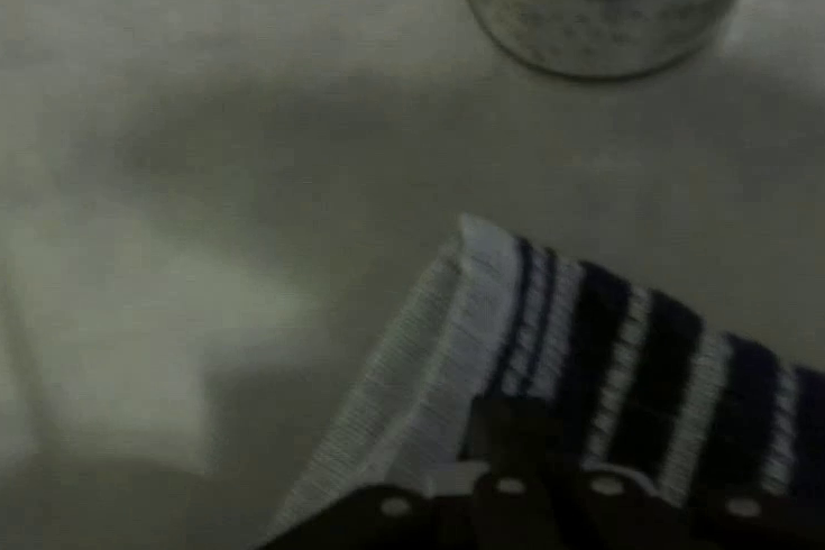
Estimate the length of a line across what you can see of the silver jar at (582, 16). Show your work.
Real size: about 7.2 cm
Edge pixels: (474, 16), (725, 16)
Apparent size = 725 - 474 = 251 px
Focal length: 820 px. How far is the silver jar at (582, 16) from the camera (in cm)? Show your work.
Depth = focal length * real size / apparent size = 820 * 7.2 / 251 = 23.5 cm
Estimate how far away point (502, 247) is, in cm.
21.0
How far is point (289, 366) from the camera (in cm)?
23.8
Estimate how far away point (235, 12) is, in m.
0.282
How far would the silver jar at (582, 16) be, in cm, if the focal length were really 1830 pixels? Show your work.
Depth = focal length * real size / apparent size = 1830 * 7.2 / 251 = 52.5 cm
